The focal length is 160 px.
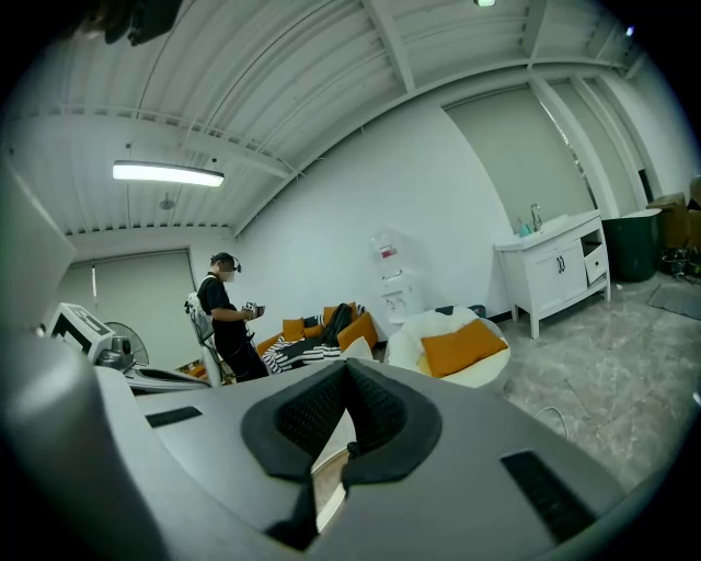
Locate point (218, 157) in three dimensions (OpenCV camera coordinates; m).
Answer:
(-1.533, -1.375, 1.382)

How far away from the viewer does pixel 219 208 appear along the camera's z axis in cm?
224.6

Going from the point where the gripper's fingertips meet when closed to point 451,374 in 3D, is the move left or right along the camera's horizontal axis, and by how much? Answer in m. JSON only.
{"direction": "right", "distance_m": 0.633}

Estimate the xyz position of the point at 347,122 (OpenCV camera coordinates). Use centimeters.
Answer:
(-2.5, -184.6, 158.2)

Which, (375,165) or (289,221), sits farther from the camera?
(289,221)

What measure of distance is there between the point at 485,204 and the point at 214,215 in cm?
383.4

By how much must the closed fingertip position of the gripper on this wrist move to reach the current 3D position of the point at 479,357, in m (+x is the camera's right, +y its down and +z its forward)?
(0.823, 0.471, 0.718)

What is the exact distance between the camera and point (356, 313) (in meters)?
1.931

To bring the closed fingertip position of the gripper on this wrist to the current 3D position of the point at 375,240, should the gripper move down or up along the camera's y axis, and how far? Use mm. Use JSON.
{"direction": "up", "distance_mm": 389}

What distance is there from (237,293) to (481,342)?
350.6 centimetres

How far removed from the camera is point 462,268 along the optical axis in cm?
147.4

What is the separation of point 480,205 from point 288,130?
7.394ft

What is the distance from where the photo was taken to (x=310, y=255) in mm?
2286

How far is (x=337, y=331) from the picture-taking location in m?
1.604

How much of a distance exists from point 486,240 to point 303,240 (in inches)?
87.90

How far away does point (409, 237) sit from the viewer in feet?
5.526

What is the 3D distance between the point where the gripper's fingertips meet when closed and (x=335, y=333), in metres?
1.590

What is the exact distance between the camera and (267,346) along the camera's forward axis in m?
2.250

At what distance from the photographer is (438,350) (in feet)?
3.408

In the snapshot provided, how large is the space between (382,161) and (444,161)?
2.233ft

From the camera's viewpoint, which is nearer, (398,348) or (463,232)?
(398,348)

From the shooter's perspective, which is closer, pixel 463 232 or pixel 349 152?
pixel 463 232

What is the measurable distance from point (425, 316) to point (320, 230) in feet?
5.385

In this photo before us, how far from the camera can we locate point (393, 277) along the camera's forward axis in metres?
1.531

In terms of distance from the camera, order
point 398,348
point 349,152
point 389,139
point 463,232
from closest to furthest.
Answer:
point 398,348, point 463,232, point 389,139, point 349,152

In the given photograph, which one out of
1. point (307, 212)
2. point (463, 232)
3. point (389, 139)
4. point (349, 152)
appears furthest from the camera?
point (307, 212)

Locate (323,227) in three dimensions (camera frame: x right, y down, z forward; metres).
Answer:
(-0.347, -0.632, 2.141)
